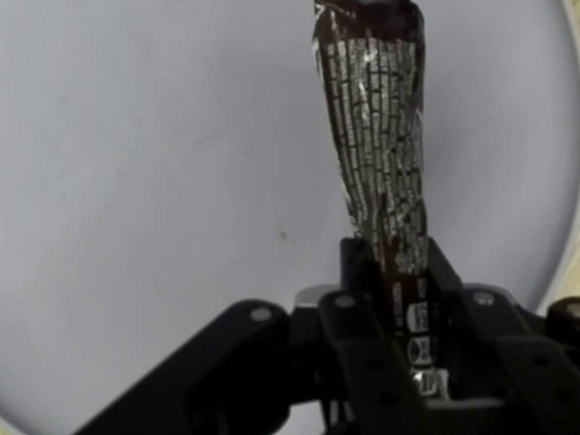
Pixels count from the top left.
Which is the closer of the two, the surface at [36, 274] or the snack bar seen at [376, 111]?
snack bar seen at [376, 111]

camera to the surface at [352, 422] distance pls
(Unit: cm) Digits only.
8.6

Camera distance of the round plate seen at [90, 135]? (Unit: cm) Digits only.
22.1

